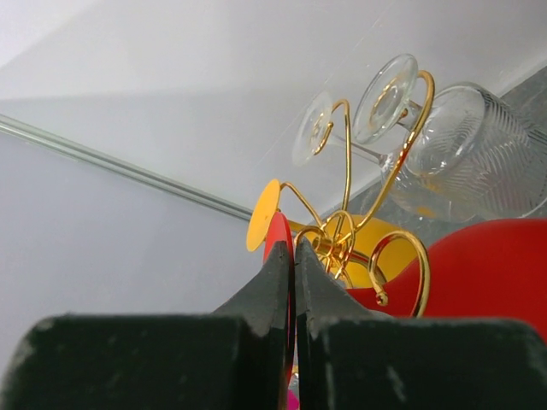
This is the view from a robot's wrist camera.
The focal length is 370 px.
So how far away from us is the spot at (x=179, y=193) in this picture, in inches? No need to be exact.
Around 41in
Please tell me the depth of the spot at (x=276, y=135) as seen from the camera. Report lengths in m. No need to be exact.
Around 0.81m
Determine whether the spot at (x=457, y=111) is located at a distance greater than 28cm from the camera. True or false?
False
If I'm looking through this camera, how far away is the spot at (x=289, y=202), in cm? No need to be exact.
Around 104cm
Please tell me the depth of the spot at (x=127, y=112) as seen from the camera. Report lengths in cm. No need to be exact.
Around 83cm
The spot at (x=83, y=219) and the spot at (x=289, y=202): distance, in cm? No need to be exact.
Around 52cm
